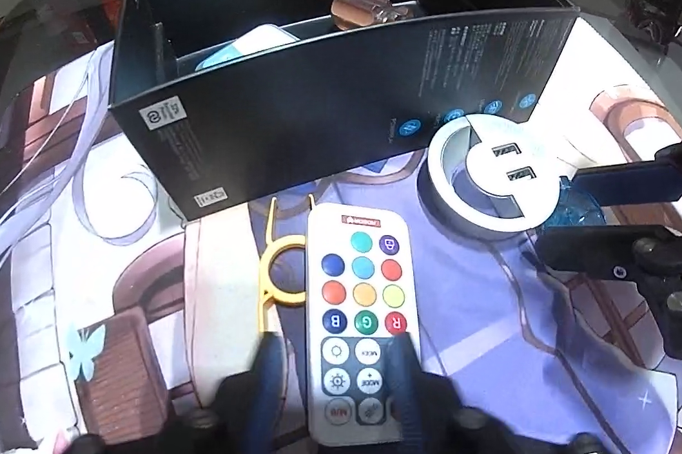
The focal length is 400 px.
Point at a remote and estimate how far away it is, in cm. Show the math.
Position in the image: (362, 302)
Opposite edges: (307, 324), (417, 322)
Size in pixels = √((417 - 307)² + (324 - 322)²) = 110 px
Real size ≈ 3.9 cm
Depth = focal length · real size / size in pixels = 400 · 3.9 / 110 = 14.2 cm
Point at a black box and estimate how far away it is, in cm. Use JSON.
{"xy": [258, 125], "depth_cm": 12.8}
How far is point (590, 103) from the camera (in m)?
0.191
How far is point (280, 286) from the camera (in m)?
0.151
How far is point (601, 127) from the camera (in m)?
0.183
